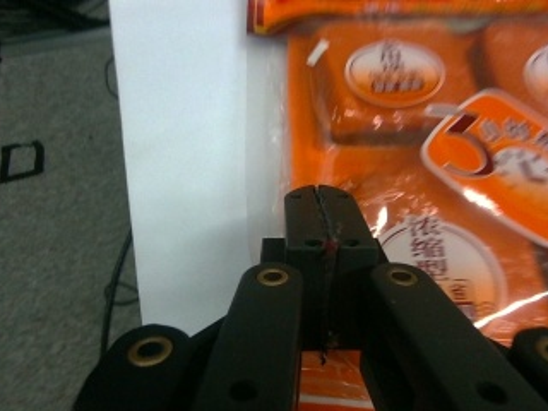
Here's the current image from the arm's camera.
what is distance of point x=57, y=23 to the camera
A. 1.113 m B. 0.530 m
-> A. 1.113 m
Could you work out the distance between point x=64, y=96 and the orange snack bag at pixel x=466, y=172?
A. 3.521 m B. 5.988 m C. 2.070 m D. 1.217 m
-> D. 1.217 m
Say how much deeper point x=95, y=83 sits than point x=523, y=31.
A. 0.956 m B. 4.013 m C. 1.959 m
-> A. 0.956 m
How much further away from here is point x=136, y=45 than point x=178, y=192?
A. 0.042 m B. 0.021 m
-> A. 0.042 m
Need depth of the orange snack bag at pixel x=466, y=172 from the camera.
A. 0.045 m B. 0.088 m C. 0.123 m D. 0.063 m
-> C. 0.123 m
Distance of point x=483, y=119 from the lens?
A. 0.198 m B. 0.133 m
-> B. 0.133 m
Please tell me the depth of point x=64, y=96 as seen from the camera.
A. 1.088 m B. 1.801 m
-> A. 1.088 m
